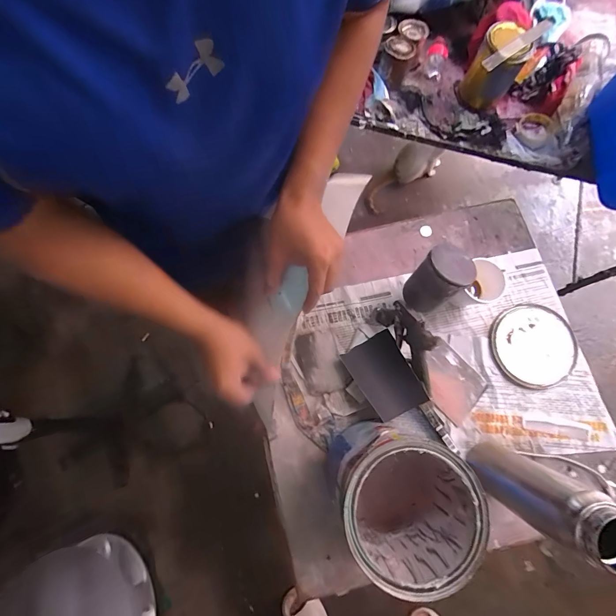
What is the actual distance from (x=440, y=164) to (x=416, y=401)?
1356mm

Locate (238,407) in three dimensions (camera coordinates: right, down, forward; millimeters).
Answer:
(-280, 396, 1319)

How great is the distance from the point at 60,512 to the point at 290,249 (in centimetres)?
120.4

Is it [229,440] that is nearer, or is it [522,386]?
[522,386]

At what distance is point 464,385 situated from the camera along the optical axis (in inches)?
23.99

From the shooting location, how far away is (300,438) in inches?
23.27

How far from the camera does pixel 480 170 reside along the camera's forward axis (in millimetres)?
1531

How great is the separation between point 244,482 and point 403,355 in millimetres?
1000

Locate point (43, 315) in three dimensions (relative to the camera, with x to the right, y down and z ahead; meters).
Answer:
(-1.056, 0.029, 1.318)

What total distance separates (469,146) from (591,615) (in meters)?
1.55

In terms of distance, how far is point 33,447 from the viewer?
107.2 cm

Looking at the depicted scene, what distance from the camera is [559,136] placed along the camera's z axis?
2.548 feet

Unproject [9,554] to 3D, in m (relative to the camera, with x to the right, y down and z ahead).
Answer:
(-0.759, 0.626, 0.841)

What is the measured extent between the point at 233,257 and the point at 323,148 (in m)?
0.21

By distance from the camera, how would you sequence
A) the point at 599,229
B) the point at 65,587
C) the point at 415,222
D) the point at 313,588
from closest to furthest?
the point at 313,588 → the point at 415,222 → the point at 65,587 → the point at 599,229

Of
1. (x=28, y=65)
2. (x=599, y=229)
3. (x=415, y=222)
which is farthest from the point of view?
(x=599, y=229)

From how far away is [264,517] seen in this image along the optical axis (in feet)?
4.07

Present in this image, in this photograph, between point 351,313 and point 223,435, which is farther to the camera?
point 223,435

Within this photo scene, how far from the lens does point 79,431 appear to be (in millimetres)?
1208

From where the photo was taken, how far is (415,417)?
593mm

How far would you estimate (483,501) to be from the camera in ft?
1.25

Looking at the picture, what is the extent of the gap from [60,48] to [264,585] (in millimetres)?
1507

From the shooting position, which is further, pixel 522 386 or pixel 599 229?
pixel 599 229
